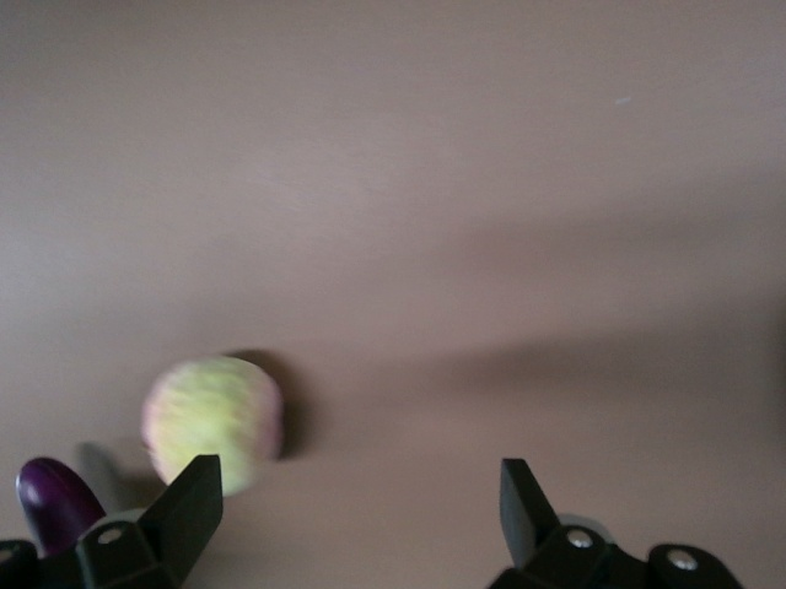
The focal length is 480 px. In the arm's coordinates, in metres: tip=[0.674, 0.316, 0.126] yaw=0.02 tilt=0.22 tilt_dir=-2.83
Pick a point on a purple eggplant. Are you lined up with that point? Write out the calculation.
Purple eggplant: pixel (62, 506)
Where the gripper would land: (421, 356)
Gap right in the picture ≈ -0.216 m
Gap up in the picture ≈ -0.090 m
Picture right, in the arm's axes = (cos(yaw), sin(yaw)) = (cos(0.02), sin(0.02)) = (1.000, 0.020)
Picture up, in the arm's axes = (-sin(yaw), cos(yaw)) = (-0.020, 1.000)
Move = gap right × picture right + gap up × picture up = -0.216 × (1.000, 0.020) + (-0.090) × (-0.020, 1.000) = (-0.214, -0.094) m
New position = tip + move = (0.674, 0.316) + (-0.214, -0.094) = (0.460, 0.222) m
Distance to move = √((-0.214)² + (-0.094)²) = 0.234 m
Lined up (within 0.02 m)? 0.234 ≥ 0.02, so no
